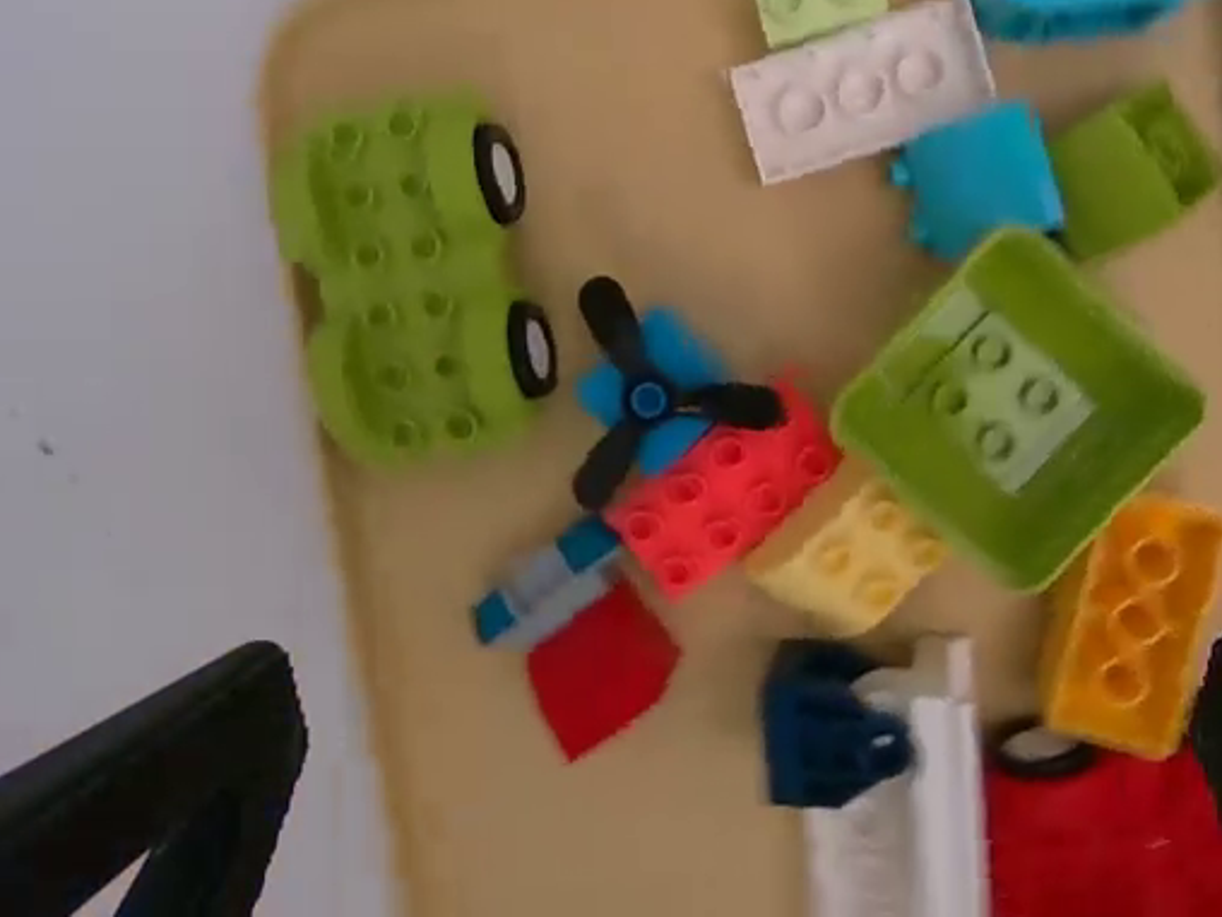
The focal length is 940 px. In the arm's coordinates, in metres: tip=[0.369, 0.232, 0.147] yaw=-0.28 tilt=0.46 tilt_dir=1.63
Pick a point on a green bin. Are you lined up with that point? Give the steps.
Green bin: pixel (936, 487)
Going straight down, the gripper lands at: (846, 464)
Offset right in the image ≈ 0.023 m
Offset up in the image ≈ -0.004 m
Image right, in the arm's axes = (cos(yaw), sin(yaw)) = (cos(-0.28), sin(-0.28)) = (0.961, -0.276)
Image up, in the arm's axes = (-sin(yaw), cos(yaw)) = (0.276, 0.961)
Move = offset right × image right + offset up × image up = 0.023 × (0.961, -0.276) + (-0.004) × (0.276, 0.961) = (0.021, -0.010) m
Goal = tip + move = (0.369, 0.232) + (0.021, -0.010) = (0.390, 0.222) m
Distance to move = √(0.021² + (-0.010)²) = 0.023 m
Lined up (within 0.02 m)? 0.023 ≥ 0.02, so no
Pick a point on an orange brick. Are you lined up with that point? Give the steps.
Orange brick: pixel (1134, 622)
Going straight down, the gripper lands at: (846, 464)
Offset right in the image ≈ 0.075 m
Offset up in the image ≈ -0.042 m
Image right, in the arm's axes = (cos(yaw), sin(yaw)) = (cos(-0.28), sin(-0.28)) = (0.961, -0.276)
Image up, in the arm's axes = (-sin(yaw), cos(yaw)) = (0.276, 0.961)
Move = offset right × image right + offset up × image up = 0.075 × (0.961, -0.276) + (-0.042) × (0.276, 0.961) = (0.060, -0.061) m
Goal = tip + move = (0.369, 0.232) + (0.060, -0.061) = (0.429, 0.171) m
Distance to move = √(0.060² + (-0.061)²) = 0.086 m
Lined up (within 0.02 m)? 0.086 ≥ 0.02, so no
